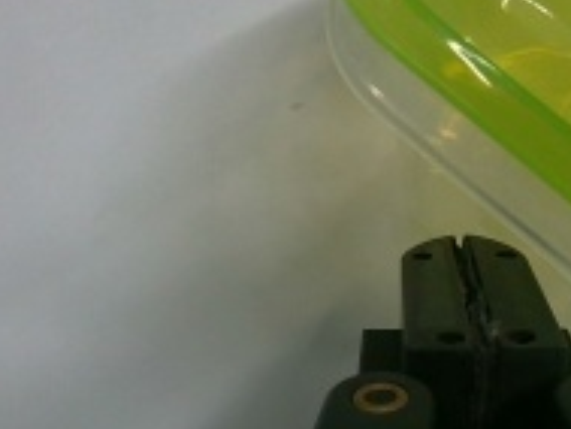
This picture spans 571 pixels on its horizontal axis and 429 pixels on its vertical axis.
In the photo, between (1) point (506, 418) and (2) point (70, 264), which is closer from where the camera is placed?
(1) point (506, 418)

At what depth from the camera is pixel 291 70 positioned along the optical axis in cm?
15.1

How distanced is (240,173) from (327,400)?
77mm

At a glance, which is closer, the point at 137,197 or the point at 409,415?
the point at 409,415

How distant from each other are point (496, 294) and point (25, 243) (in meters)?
0.09

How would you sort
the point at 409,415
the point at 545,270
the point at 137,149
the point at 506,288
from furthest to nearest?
the point at 137,149
the point at 545,270
the point at 506,288
the point at 409,415

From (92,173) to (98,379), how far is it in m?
0.04

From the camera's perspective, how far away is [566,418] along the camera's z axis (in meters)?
0.06

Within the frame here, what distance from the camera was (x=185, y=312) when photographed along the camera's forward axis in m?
0.12

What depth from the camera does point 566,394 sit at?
68mm

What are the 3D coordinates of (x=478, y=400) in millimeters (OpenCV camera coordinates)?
(23, 22, 74)

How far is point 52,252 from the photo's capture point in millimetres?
131

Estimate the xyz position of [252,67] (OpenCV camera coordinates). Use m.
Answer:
(-0.006, -0.032, 0.152)

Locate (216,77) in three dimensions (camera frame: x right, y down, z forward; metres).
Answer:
(-0.014, -0.030, 0.151)

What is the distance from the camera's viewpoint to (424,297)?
0.285 feet

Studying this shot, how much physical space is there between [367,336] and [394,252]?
0.04m

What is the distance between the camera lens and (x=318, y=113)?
0.14 meters

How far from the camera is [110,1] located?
0.16 m

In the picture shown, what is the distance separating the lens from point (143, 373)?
11.9 cm

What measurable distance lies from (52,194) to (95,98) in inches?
0.94

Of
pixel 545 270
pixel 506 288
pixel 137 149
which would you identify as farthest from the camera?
pixel 137 149

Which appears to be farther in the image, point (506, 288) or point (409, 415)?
point (506, 288)

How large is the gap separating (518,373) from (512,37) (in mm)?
102
